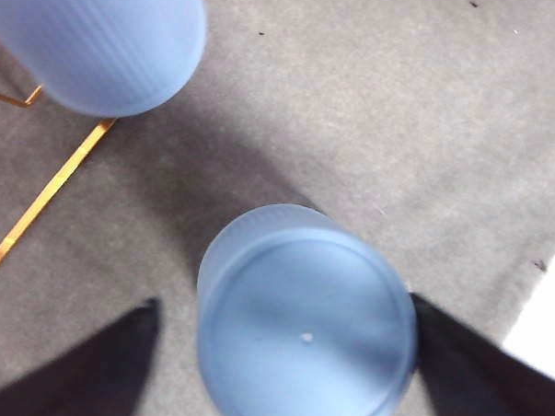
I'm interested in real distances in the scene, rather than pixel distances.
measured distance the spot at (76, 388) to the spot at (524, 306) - 24.2 cm.
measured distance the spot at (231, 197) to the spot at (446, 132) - 13.1 cm.
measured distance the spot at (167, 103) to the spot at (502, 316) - 22.6 cm.
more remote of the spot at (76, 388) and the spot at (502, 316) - The spot at (502, 316).
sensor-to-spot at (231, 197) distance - 23.5 cm.
